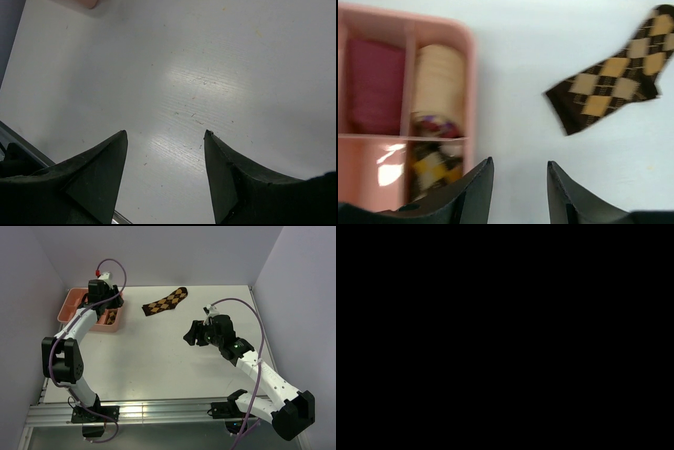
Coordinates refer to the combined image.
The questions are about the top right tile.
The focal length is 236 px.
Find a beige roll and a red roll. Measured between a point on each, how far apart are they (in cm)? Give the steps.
Beige roll: pixel (440, 75), depth ≈ 24.1 cm
Red roll: pixel (374, 75), depth ≈ 22.6 cm
Gap in the image plane ≈ 5.9 cm
Depth gap = 24.1 − 22.6 = 1.5 cm
Straight-line distance = √(gap in the image plane² + depth gap²) = √(5.9² + 1.5²) = 6.1 cm
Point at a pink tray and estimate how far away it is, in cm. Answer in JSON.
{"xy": [471, 94], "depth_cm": 23.2}
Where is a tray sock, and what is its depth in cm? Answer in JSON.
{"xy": [434, 165], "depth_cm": 22.9}
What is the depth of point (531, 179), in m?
0.32
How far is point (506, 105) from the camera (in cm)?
32.0
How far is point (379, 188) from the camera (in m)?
0.27
